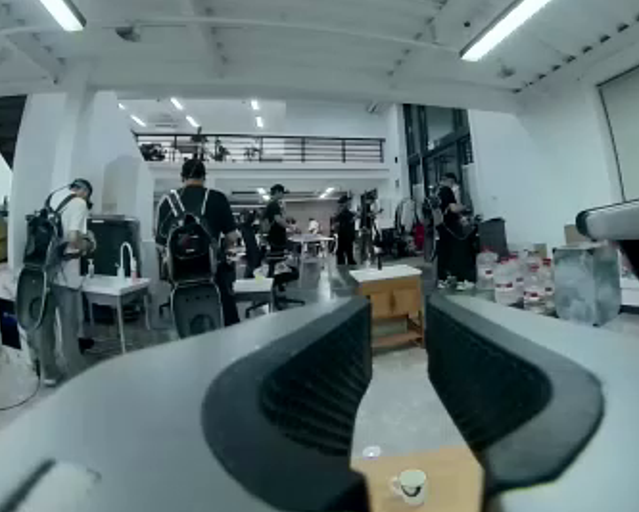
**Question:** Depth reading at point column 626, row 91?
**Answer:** Looks like 1.63 meters.

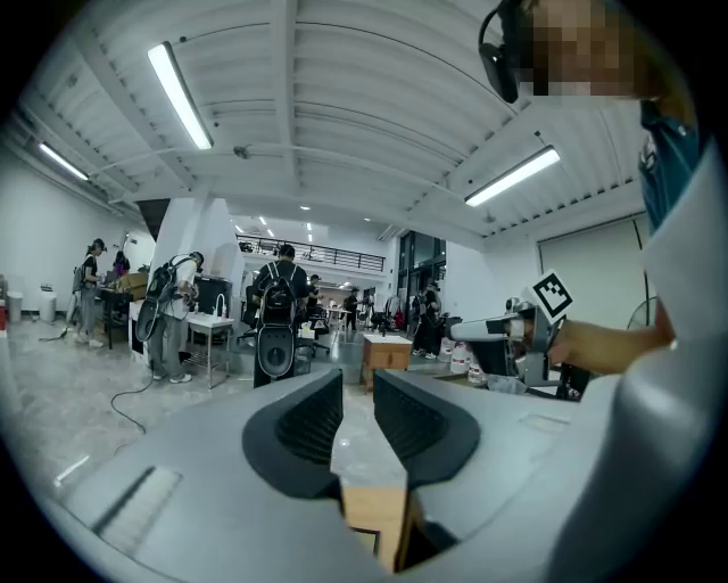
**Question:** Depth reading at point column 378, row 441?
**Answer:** Looks like 1.24 meters.

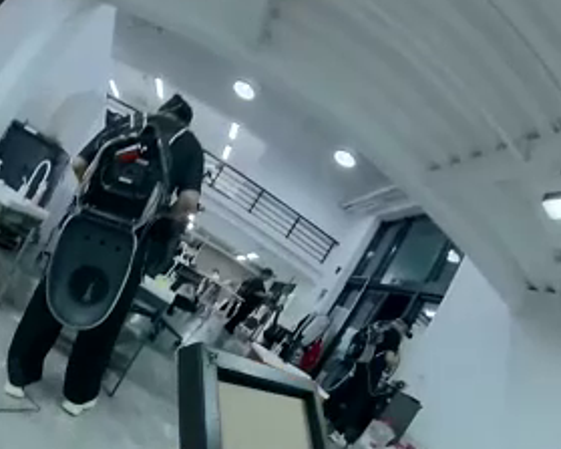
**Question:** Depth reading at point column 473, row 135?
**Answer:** Looks like 2.27 meters.

